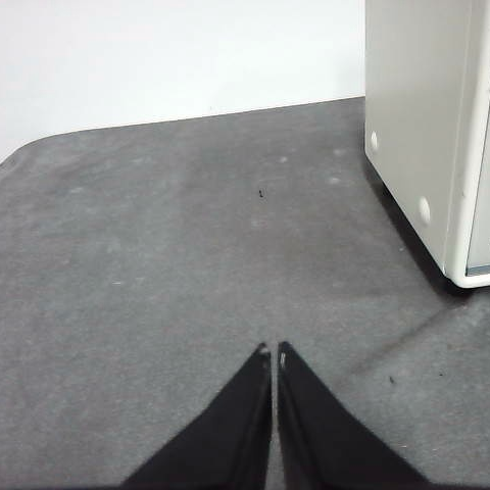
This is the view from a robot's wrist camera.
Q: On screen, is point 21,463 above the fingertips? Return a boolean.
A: False.
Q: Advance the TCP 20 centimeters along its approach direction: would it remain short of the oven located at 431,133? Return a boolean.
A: False
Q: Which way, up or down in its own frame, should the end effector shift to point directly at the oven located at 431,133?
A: Up.
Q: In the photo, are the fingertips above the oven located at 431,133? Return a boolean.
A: False.
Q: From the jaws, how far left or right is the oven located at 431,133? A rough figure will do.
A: Right 9 centimeters.
